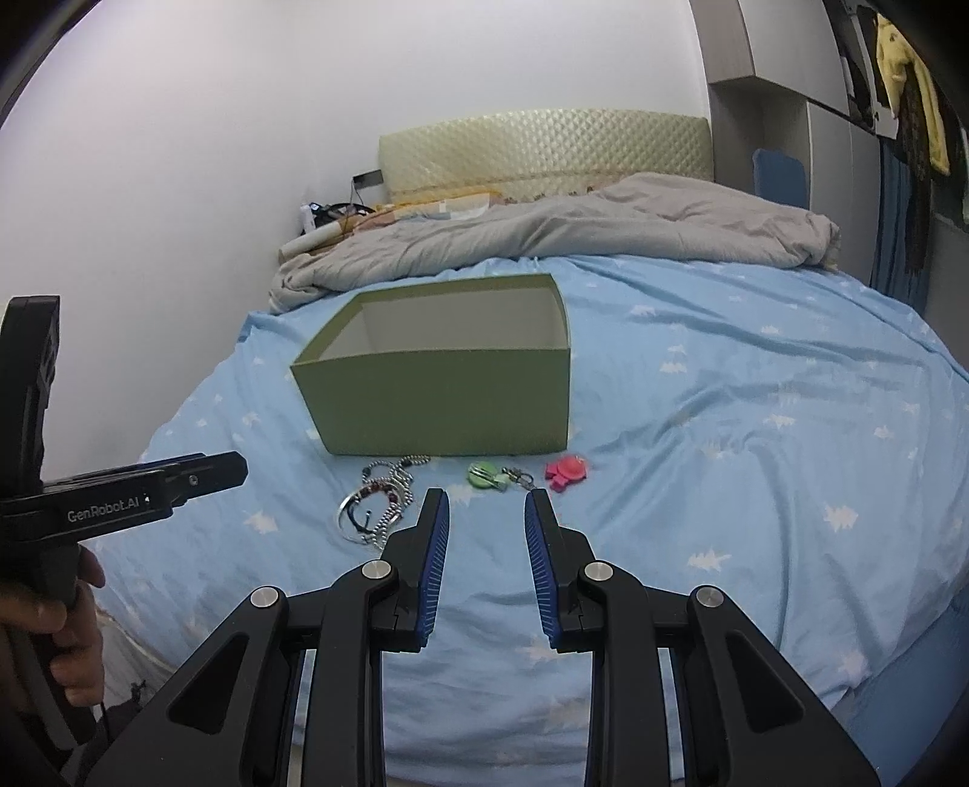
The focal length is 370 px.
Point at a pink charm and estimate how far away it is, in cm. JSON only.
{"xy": [567, 471], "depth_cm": 29.8}
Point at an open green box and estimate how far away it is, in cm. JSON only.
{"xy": [449, 400], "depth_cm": 30.8}
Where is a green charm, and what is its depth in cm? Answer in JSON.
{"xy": [485, 476], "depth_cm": 30.5}
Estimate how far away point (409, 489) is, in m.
0.316
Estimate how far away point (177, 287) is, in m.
0.891
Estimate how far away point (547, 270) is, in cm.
72.8
